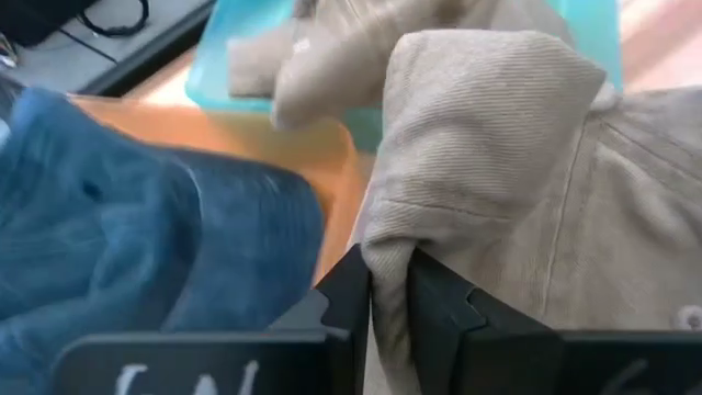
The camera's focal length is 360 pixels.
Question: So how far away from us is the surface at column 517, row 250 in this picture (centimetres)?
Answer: 14.2

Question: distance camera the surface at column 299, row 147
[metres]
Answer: 0.237

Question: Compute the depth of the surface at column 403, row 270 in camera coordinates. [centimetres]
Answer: 8.8

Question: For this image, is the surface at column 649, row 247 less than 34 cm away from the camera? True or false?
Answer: True

